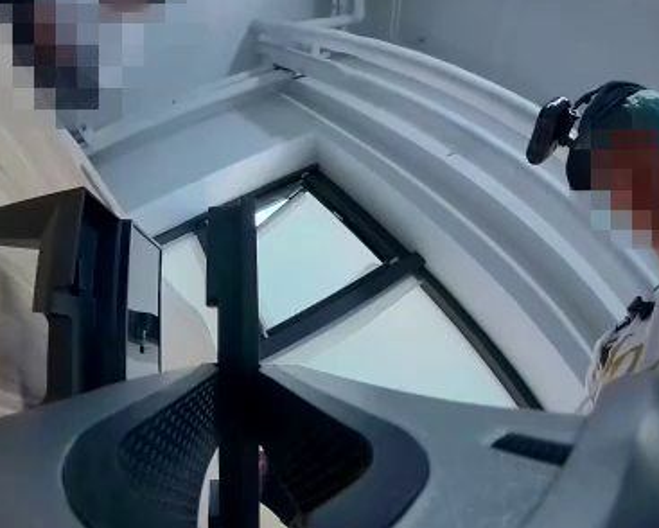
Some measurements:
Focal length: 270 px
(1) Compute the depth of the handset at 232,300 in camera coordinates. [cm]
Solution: Approximately 10.2cm.
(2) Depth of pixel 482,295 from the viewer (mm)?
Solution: I'd estimate 1199mm.
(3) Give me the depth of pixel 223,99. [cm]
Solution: It's about 175.3cm away.
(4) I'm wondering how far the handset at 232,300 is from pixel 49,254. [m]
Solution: Best guess: 0.091m.
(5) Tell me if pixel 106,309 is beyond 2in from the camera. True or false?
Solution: true
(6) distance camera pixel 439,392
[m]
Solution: Looks like 1.182m.
